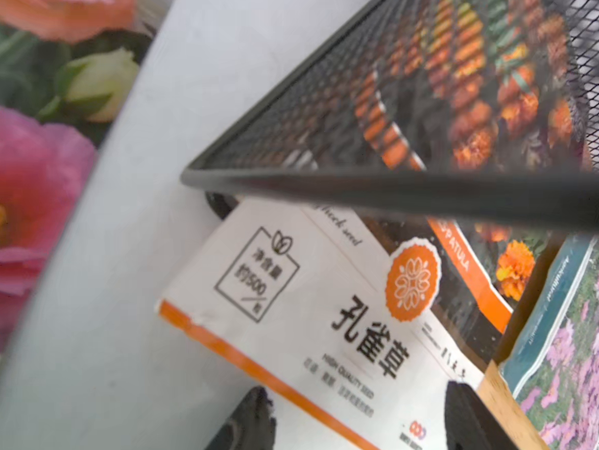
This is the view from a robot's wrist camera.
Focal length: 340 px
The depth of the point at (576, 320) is 0.174 metres.
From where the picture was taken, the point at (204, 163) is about 0.083 metres away.
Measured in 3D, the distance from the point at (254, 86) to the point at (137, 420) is 0.077 metres.
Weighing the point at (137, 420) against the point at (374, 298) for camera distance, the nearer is the point at (137, 420).
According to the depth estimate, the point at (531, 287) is 0.152 metres from the camera.
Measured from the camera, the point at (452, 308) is 0.129 metres away.
